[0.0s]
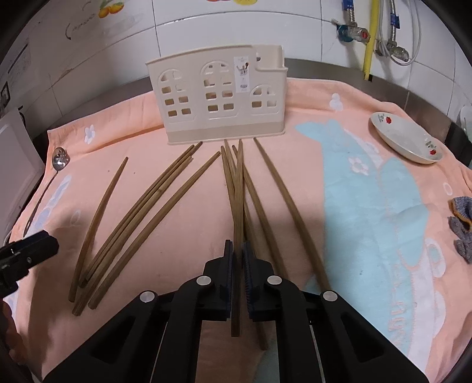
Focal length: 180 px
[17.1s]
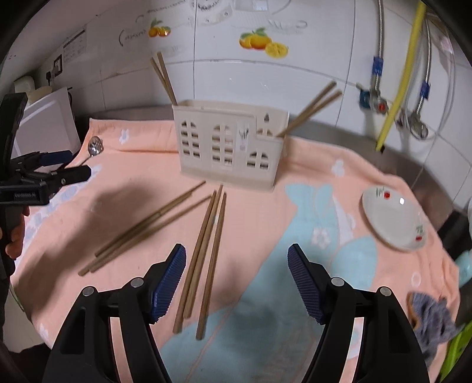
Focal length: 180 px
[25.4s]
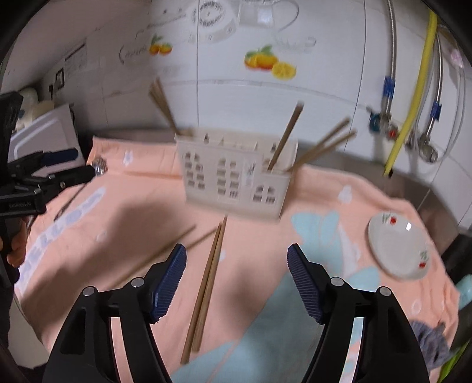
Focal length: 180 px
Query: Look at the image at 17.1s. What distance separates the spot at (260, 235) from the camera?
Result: Depth: 26.2 centimetres.
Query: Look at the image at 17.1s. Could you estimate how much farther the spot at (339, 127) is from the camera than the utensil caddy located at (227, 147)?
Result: 4.6 centimetres more distance.
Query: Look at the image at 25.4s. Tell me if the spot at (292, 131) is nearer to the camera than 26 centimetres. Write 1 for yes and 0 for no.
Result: 0
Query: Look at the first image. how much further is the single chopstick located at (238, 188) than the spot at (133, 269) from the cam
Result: Around 5.5 centimetres deeper.
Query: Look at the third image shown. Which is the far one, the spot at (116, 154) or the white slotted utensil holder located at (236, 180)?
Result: The more distant is the spot at (116, 154).
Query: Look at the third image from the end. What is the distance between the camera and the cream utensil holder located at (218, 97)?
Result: That's 21.6 centimetres.
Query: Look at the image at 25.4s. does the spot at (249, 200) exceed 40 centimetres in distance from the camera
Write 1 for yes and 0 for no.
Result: 0
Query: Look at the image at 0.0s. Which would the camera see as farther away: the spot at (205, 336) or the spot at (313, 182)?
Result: The spot at (313, 182) lies farther out.
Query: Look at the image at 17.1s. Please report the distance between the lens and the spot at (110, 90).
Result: The spot at (110, 90) sits about 37.1 centimetres away.
